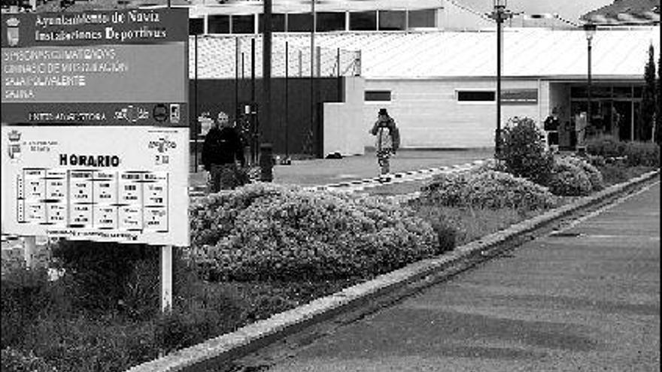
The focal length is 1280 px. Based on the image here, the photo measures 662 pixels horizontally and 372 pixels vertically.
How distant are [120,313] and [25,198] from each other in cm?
111

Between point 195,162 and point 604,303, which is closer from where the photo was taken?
point 604,303

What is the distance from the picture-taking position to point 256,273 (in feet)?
40.3

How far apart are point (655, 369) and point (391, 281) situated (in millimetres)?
4284

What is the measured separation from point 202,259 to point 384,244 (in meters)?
2.05

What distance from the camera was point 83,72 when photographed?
8.99 meters

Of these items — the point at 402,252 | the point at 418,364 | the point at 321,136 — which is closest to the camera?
the point at 418,364

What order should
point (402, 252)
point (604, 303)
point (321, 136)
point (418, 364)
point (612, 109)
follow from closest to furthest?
point (418, 364) < point (604, 303) < point (402, 252) < point (321, 136) < point (612, 109)

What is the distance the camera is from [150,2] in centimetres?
1200

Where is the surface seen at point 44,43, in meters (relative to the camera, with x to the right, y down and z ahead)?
(-2.00, -1.00, 8.91)

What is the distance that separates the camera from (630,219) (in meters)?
21.8

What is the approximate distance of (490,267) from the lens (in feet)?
48.3

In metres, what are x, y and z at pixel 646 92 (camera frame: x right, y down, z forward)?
(12.70, -3.79, 51.41)

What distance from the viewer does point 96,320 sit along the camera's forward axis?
9.29 metres

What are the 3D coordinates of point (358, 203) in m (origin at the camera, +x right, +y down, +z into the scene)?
(0.30, 0.19, 14.16)

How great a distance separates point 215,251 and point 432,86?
51.1 m

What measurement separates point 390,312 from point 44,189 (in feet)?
11.0

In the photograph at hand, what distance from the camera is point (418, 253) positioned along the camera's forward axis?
46.5 ft

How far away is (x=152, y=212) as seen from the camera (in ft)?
30.2

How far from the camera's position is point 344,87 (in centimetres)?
4931

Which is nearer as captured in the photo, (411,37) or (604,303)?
(604,303)

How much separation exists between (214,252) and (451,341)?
3596 mm

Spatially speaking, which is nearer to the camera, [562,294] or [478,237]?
[562,294]
